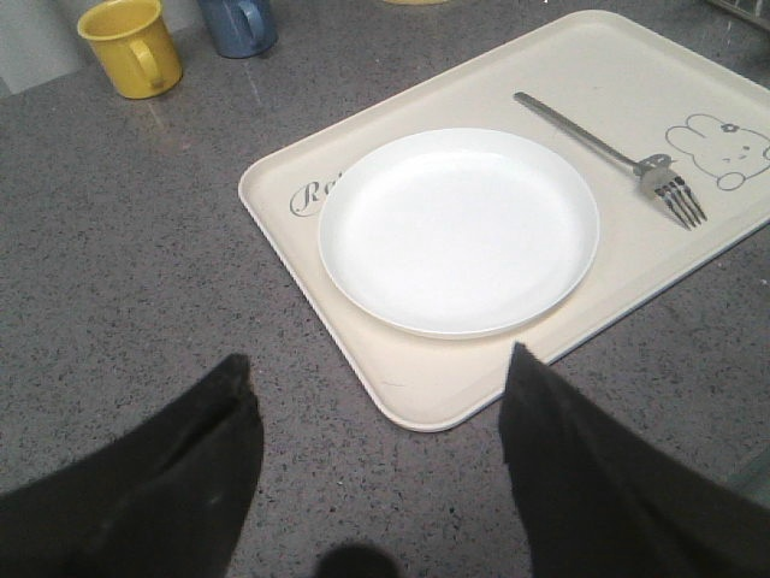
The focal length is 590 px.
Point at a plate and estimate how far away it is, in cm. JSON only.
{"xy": [458, 231], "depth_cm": 40.6}
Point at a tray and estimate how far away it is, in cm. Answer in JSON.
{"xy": [605, 71], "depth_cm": 50.6}
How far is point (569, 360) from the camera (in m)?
0.339
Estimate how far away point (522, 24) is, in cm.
57.2
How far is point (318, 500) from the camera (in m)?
0.305
